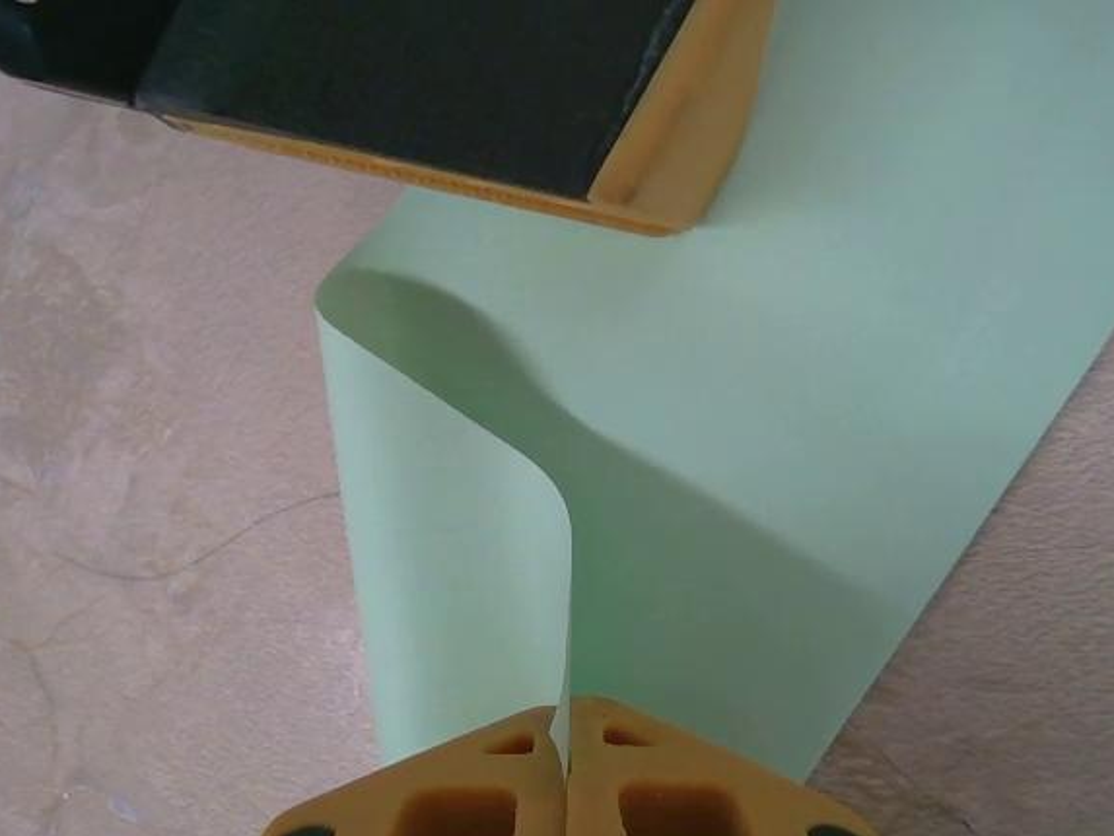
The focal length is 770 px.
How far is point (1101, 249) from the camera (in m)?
0.087
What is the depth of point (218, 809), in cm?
13.1
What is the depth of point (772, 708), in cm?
9.6
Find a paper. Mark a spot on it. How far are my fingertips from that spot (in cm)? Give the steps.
Where the fingertips would meet: pixel (572, 738), depth ≈ 9.4 cm
Paper: pixel (730, 438), depth ≈ 10.1 cm
Ahead = object depth - fingertip depth = 10.1 - 9.4 = 0.7 cm
Right of the fingertips ≈ 2.1 cm
Down from the fingertips ≈ -3.7 cm
Total distance = √(ahead² + right² + down²) = √(0.7² + 2.1² + (-3.7)²) = 4.3 cm
